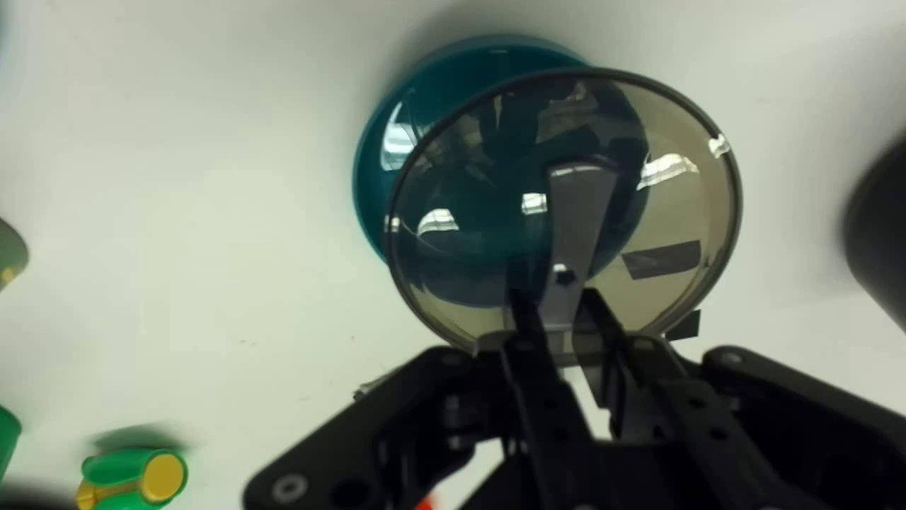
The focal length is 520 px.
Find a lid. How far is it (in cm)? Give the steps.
Pixel: (568, 190)
Edges: (390, 219), (740, 191)
Apparent span = √((740 − 390)² + (219 − 191)²) = 351 px
Physical span ≈ 10.7 cm
Distance = focal length × physical span / apparent span = 520 × 10.7 / 351 = 15.9 cm
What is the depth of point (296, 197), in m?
0.234
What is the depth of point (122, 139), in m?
0.215
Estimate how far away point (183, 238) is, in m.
0.247
